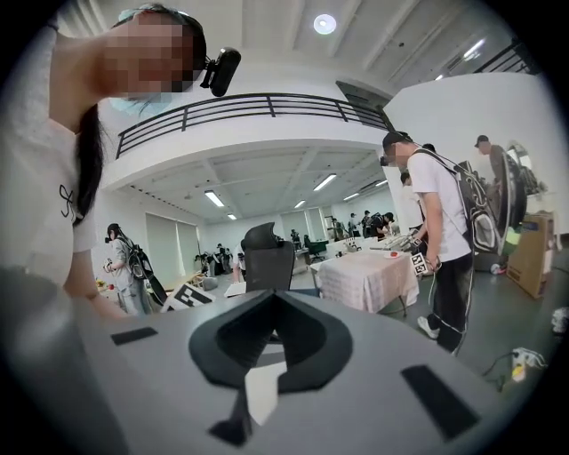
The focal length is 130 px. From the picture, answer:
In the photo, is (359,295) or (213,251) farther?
(213,251)

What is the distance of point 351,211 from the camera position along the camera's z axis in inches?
184.67

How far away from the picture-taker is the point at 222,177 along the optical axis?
282.7 centimetres

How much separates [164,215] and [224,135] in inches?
120.87

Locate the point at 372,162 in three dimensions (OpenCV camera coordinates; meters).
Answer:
(2.318, -1.629, 2.781)

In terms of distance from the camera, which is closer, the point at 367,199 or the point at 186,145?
the point at 186,145

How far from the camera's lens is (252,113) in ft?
6.29

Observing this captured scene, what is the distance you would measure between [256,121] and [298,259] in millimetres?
3370

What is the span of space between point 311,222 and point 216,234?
3.49m

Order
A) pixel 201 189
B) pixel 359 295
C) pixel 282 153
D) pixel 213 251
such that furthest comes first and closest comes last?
pixel 213 251 > pixel 201 189 > pixel 282 153 > pixel 359 295

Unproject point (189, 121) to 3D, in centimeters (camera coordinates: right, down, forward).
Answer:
(-161.3, -189.3, 175.1)

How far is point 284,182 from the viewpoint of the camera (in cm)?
365.8

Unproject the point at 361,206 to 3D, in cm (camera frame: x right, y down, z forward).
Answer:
(306.4, -77.8, 459.9)

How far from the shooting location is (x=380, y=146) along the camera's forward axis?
203.5 cm

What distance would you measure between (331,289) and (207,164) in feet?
8.66

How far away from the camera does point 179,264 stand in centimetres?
380.7

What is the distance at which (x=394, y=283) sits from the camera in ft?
2.51

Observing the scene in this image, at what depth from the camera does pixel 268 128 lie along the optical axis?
171.8 cm

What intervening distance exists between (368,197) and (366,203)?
9.27 inches

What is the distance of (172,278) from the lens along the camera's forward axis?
3.33m

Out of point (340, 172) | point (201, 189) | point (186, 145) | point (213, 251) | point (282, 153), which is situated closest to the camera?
point (186, 145)

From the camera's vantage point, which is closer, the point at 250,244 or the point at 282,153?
the point at 250,244

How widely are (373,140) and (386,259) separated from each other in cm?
237.5
